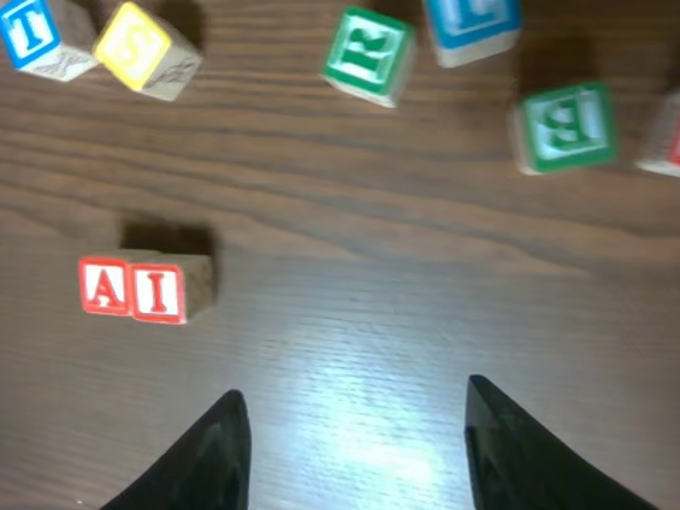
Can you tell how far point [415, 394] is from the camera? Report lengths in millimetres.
238 millimetres

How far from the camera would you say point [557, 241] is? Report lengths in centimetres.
21 centimetres

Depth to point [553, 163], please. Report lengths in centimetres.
18 centimetres

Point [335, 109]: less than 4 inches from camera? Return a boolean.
False

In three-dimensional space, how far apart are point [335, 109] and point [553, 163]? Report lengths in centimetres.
10 centimetres

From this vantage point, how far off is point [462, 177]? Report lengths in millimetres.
216 millimetres

